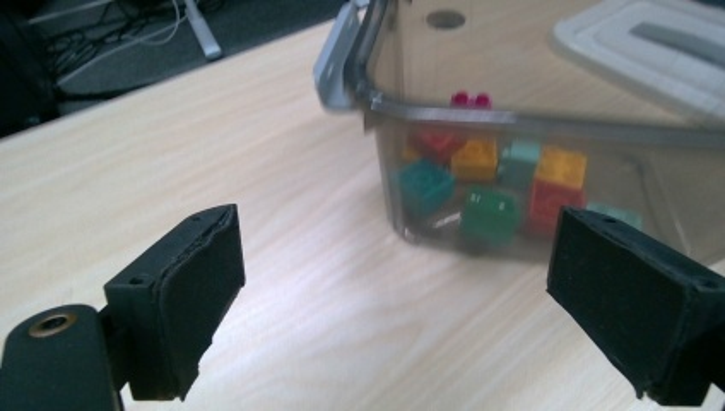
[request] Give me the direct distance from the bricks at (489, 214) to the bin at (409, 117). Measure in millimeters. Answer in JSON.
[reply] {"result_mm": 88}
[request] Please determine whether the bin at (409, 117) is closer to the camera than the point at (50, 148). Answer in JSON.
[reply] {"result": true}
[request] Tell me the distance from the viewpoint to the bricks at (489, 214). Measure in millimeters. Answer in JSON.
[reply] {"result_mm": 207}
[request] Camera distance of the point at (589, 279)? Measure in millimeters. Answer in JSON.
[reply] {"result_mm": 82}
